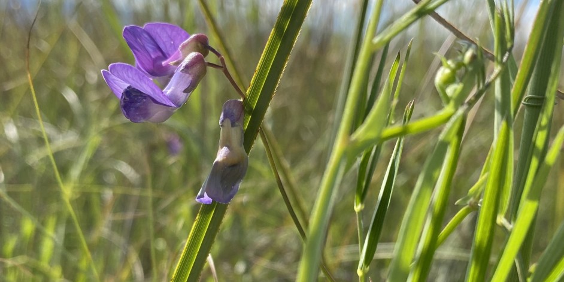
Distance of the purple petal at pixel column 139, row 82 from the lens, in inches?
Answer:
Close to 5.2 inches.
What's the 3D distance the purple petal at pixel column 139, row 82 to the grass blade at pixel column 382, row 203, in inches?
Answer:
Straight line: 1.8 inches.
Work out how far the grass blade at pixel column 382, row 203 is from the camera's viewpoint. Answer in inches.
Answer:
About 5.3 inches.
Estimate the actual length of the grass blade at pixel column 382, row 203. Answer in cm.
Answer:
I'd say 3.2 centimetres.
